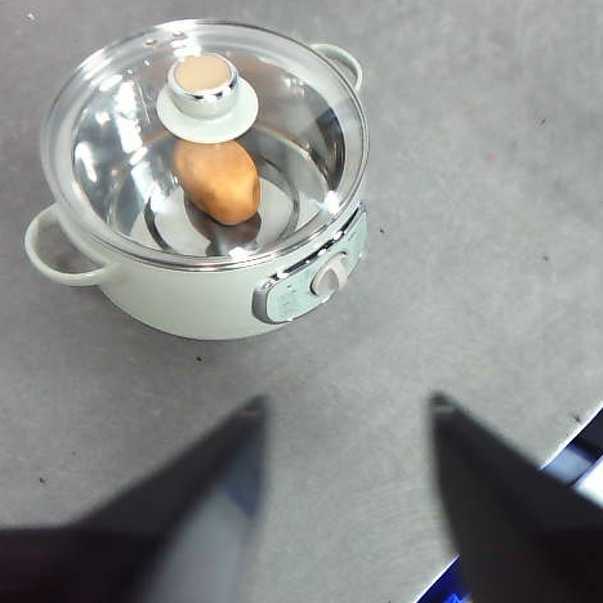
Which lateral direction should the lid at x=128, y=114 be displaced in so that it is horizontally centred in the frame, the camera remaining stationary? right
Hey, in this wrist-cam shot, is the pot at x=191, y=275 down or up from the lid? down
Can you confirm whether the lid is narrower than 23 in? yes
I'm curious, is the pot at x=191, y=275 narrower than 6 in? no
